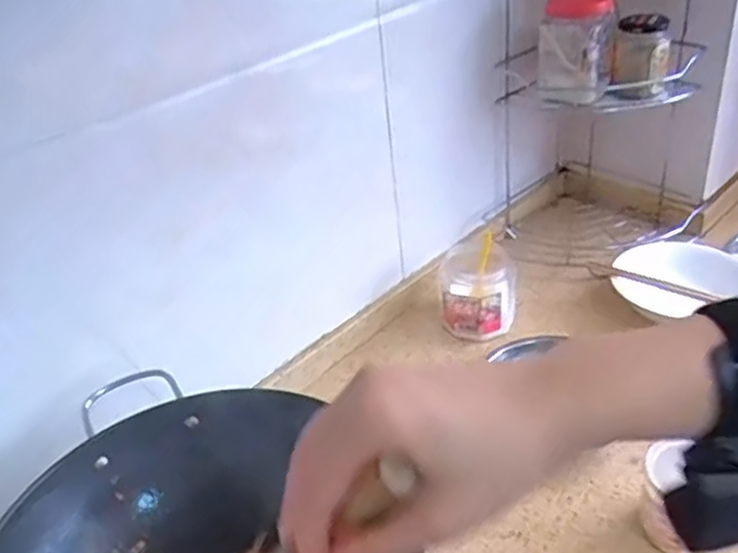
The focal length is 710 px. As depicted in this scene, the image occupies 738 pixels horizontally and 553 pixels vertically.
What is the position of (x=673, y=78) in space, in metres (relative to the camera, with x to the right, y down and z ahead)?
(0.446, -0.290, 1.040)

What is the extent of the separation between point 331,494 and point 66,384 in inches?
20.60

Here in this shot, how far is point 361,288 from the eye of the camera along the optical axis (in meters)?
1.053

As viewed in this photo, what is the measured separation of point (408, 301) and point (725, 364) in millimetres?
822

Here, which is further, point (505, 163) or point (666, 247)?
point (505, 163)

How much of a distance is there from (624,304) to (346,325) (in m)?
0.402

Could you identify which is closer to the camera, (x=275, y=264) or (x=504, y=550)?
(x=504, y=550)

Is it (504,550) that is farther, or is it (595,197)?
(595,197)

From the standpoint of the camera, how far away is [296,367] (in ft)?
3.121

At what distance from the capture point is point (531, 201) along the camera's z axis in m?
1.306

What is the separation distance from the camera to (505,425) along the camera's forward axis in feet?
0.929

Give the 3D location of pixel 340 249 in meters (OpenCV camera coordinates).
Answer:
(-0.041, -0.038, 1.007)

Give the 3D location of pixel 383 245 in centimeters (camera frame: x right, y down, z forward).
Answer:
(2.1, -4.5, 104.8)

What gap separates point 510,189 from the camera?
1220mm

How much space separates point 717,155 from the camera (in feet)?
4.563

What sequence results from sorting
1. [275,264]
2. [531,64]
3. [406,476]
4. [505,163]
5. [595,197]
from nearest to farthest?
1. [406,476]
2. [275,264]
3. [531,64]
4. [505,163]
5. [595,197]

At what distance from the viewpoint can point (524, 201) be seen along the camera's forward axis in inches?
50.57

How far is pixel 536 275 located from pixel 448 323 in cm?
19.4

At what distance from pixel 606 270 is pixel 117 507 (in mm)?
749

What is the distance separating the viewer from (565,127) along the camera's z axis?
4.109 ft

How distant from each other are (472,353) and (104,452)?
528mm

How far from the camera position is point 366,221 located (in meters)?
1.016

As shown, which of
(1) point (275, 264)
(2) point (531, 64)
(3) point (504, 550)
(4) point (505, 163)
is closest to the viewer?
(3) point (504, 550)
